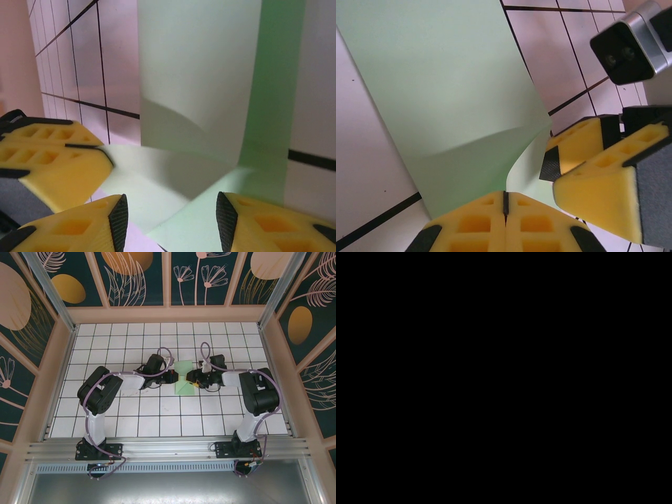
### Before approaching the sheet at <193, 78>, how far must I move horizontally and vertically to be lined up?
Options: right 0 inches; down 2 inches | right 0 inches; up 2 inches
right 0 inches; up 2 inches

